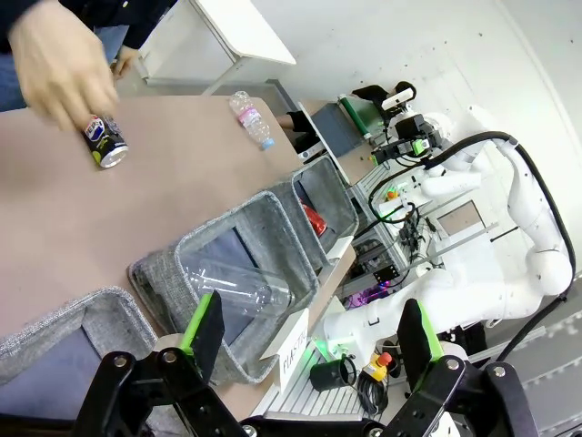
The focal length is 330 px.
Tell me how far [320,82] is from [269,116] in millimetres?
2843

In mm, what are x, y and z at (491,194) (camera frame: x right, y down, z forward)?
(2188, -316, 3135)

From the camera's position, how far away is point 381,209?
6.880 feet

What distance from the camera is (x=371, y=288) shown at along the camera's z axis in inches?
83.25

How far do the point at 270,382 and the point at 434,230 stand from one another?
2.52 m

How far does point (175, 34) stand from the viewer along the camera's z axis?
1.82m

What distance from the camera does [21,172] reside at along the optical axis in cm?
34.4

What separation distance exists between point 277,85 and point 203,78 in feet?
4.75

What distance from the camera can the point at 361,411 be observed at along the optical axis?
927 mm

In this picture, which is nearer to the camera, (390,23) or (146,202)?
(146,202)

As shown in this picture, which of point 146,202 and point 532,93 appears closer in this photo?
point 146,202

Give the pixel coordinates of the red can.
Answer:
(312,217)

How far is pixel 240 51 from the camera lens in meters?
1.09

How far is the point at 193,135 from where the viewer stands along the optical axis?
67.6 centimetres

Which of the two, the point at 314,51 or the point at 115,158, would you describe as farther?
the point at 314,51

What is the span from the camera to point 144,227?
48.6 cm

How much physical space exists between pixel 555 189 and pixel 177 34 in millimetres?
3786

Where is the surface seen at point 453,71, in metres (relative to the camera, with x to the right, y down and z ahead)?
(1.662, -1.554, 2.849)

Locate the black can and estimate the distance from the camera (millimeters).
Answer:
(105, 144), 437 millimeters
